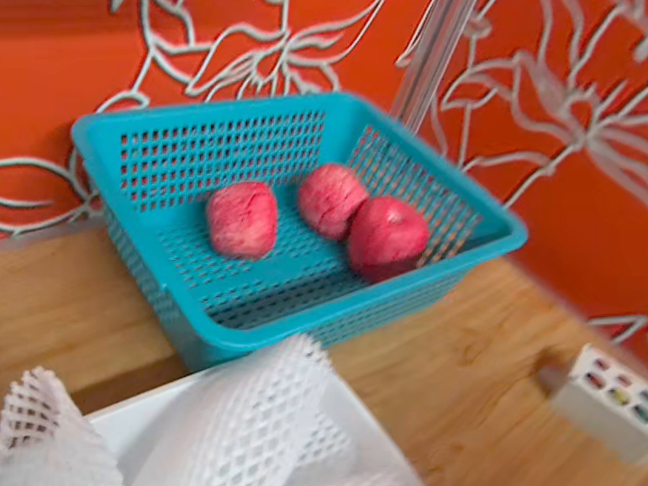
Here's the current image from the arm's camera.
Between the spot at pixel <152, 447> and the spot at pixel <518, 401>, which is at greater depth?

the spot at pixel <518, 401>

Report the depth value at the spot at pixel <46, 140>. (in cm)

approximately 47.5 centimeters

How far does the spot at pixel <278, 293> lie from the point of view of this shot? (in cm)

approximately 53.5 centimeters

Between the spot at pixel <506, 213> and the spot at pixel <46, 140>, how far is it? (in cm)

approximately 42.7 centimeters

Estimate the real-world distance between the spot at pixel <411, 215> and the spot at pixel <278, 293>. (in cm)

approximately 14.8 centimeters

What's the depth to the spot at pixel <411, 215>? (in cm)

approximately 57.4 centimeters

